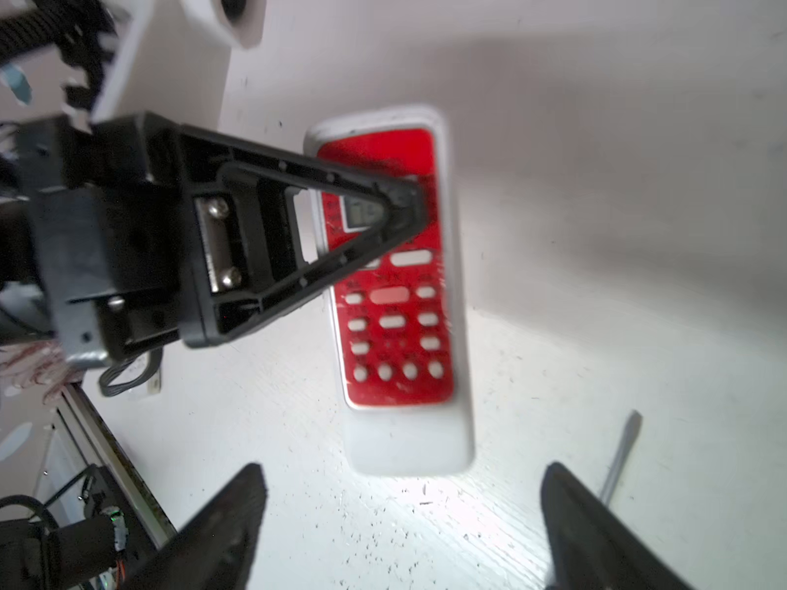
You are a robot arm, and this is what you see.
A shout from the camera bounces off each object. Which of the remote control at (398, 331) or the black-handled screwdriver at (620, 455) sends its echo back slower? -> the black-handled screwdriver
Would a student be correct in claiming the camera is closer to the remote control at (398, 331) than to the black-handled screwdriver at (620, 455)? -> yes
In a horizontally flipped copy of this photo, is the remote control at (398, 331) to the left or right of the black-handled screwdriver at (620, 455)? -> right
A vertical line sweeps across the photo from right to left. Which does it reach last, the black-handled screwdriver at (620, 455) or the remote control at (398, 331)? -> the remote control
